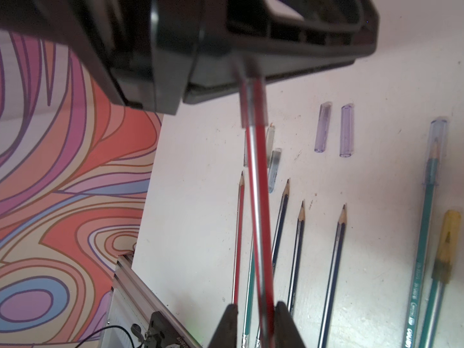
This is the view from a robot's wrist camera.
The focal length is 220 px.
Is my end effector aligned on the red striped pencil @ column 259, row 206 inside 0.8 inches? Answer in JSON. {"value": false}
